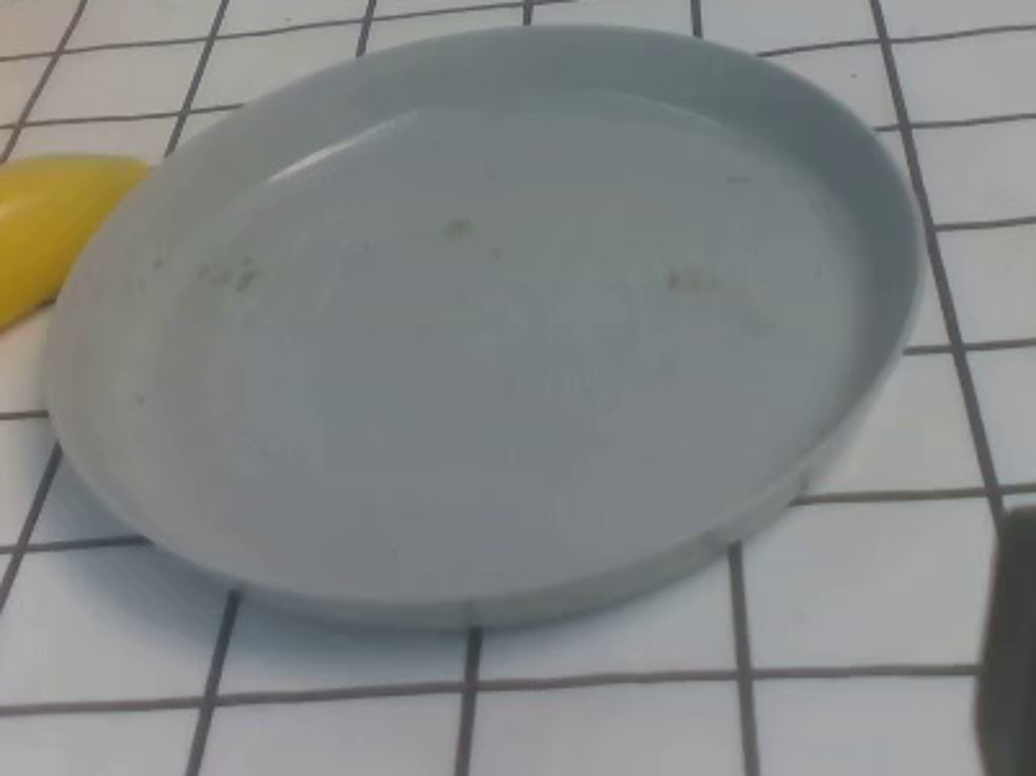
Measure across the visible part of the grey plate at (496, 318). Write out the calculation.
Physical size: about 18.7 cm
Opposite edges: (52, 327), (905, 327)
Size in the image = 905 - 52 = 853 px
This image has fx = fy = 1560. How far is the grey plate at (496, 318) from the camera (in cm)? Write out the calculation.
Depth = focal length * physical size / size in the image = 1560 * 18.7 / 853 = 34.2 cm
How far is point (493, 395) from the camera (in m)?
0.339
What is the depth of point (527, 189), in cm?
39.3
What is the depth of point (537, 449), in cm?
32.4
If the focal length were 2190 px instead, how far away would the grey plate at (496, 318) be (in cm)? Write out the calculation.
Depth = focal length * physical size / size in the image = 2190 * 18.7 / 853 = 48.0 cm
